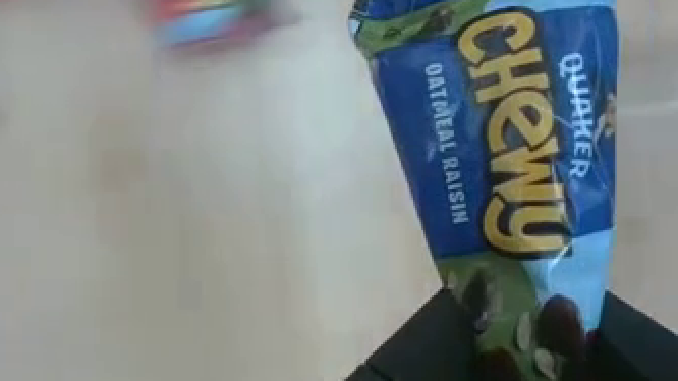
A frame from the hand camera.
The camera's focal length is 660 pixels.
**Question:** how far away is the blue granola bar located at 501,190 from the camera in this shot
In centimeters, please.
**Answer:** 8.1 centimeters

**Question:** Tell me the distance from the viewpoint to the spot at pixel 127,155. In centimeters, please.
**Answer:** 20.0 centimeters

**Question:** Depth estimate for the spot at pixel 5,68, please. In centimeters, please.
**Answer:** 19.1 centimeters

